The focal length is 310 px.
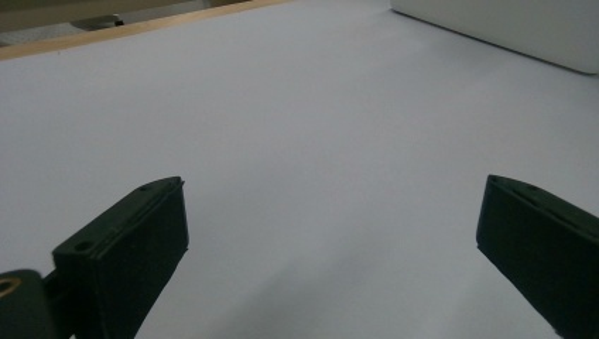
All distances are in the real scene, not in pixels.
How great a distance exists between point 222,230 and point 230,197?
23mm

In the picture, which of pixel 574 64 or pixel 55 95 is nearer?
pixel 55 95

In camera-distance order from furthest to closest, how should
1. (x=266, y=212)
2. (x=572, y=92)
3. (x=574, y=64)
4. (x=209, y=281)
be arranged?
(x=574, y=64) > (x=572, y=92) > (x=266, y=212) > (x=209, y=281)

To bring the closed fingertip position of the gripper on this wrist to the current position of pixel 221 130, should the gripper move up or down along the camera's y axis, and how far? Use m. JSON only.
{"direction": "up", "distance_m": 0.035}

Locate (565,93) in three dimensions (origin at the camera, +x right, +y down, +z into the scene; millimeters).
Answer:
(250, -71, 286)

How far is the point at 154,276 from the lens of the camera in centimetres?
7.4

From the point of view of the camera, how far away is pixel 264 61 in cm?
30.3

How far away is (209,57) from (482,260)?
285 mm

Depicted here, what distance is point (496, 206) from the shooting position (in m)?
0.085

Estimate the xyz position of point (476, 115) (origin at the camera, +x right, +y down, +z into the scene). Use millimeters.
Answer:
(146, -45, 252)

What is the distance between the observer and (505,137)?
0.231 meters

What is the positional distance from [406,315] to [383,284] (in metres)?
0.016

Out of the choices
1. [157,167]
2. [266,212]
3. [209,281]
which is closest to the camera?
[209,281]

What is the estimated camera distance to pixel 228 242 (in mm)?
155

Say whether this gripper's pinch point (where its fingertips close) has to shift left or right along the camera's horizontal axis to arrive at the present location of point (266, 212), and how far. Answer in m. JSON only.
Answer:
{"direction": "left", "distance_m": 0.028}

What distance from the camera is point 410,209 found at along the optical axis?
0.176 m

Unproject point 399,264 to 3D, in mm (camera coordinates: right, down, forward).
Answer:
(49, 47, 150)

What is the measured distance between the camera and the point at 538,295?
0.074 metres

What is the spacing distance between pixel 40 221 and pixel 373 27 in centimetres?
38.2

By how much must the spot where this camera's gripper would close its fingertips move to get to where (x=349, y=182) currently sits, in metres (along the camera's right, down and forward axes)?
(0.021, 0.001, 0.076)

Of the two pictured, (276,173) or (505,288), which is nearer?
(505,288)

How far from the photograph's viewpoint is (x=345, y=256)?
152 millimetres

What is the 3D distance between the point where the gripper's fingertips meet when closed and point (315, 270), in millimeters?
52

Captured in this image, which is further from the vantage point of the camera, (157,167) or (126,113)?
(126,113)

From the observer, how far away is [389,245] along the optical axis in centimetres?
15.8

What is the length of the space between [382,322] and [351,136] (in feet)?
0.423
